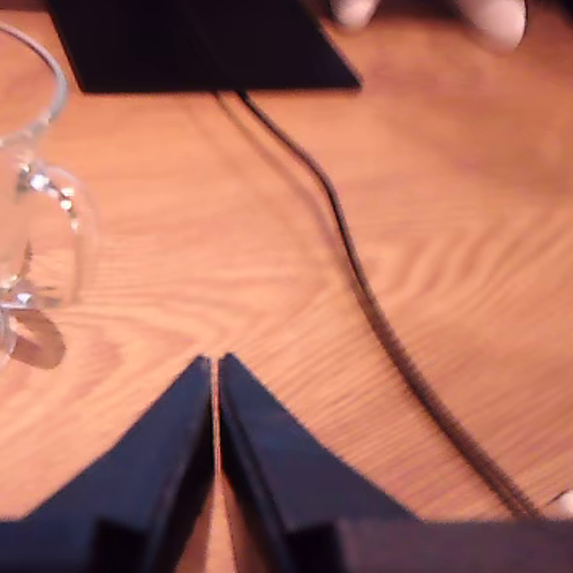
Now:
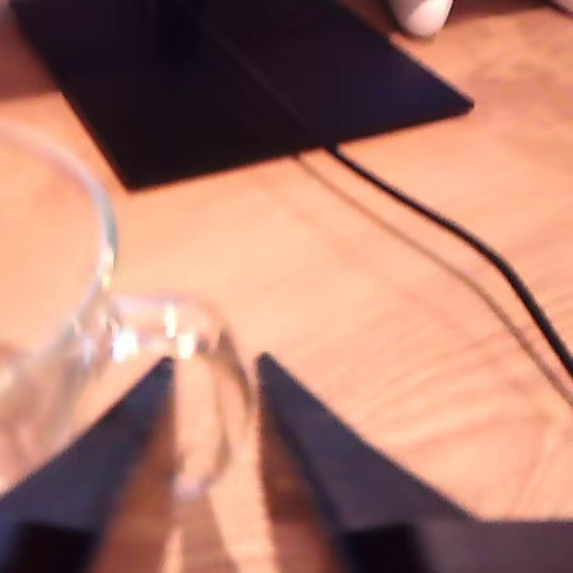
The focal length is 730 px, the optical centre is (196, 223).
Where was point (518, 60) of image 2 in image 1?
[416, 64]
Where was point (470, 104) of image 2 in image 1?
[358, 84]
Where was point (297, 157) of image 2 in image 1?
[215, 95]
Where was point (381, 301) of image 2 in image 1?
[241, 197]
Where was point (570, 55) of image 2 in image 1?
[459, 69]
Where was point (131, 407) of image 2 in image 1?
on the gripper
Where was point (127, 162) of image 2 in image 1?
[86, 72]
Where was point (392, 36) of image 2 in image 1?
[323, 25]
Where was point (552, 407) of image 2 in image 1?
[332, 278]
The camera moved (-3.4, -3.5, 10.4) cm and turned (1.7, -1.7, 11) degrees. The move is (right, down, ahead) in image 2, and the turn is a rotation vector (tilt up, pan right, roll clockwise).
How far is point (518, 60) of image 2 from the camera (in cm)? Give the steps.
Match in image 1: (416, 64)
Lens distortion: small
With the camera's turn undone = (416, 64) rotated by (-1.7, 1.7, -11) degrees = (406, 44)
Shift in x = 406 − 518 = -112 px
Pixels from centre = 406 − 196 = 210 px
Depth = (focal length × move right − pixels from centre × move ahead) / shift = (730 × (-3.4) − 210 × 10.4) / (-112) = (-2482 − 2184) / (-112) = -4666 / (-112) = 41.7 cm
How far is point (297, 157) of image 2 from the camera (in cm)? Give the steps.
Match in image 1: (215, 95)
Lens distortion: small
With the camera's turn undone = (215, 95) rotated by (-1.7, 1.7, -11) degrees = (214, 114)
Shift in x = 214 − 297 = -83 px
Pixels from centre = 214 − 196 = 18 px
Depth = (focal length × move right − pixels from centre × move ahead) / shift = (730 × (-3.4) − 18 × 10.4) / (-83) = (-2482 − 187.2) / (-83) = -2669.2 / (-83) = 32.2 cm
